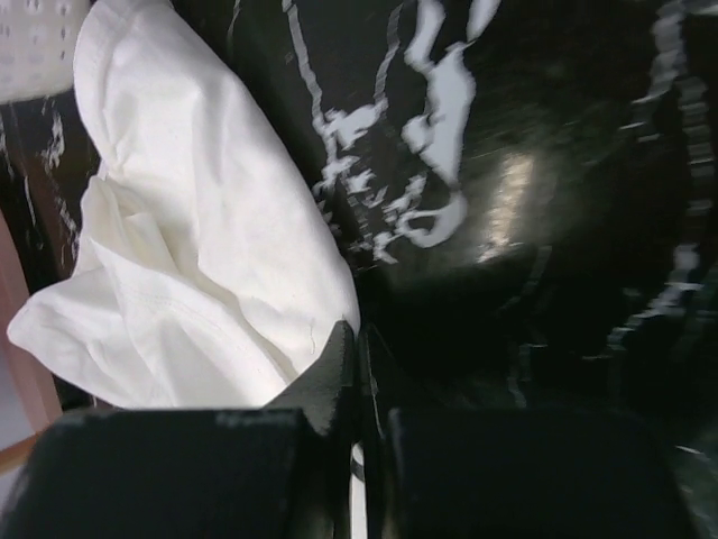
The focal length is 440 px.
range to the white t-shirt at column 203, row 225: 0.170 m
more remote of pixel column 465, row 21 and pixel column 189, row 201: pixel column 189, row 201
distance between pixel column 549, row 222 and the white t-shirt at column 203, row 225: 0.125 m
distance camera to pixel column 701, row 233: 0.084 m
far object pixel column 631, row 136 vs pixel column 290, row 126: pixel column 290, row 126
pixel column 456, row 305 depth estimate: 0.126 m
